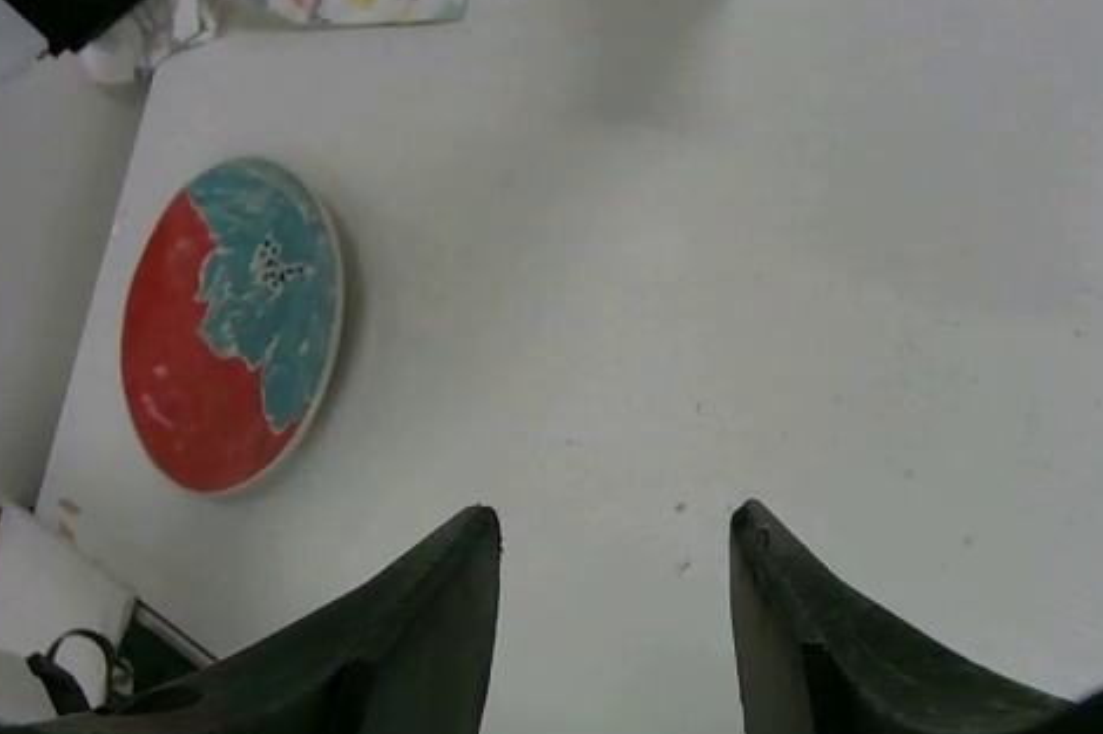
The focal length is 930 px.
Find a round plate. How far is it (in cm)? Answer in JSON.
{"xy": [235, 289], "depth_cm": 59.4}
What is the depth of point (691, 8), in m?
0.45
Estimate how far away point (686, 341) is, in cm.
43.3
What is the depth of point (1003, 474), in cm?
35.6
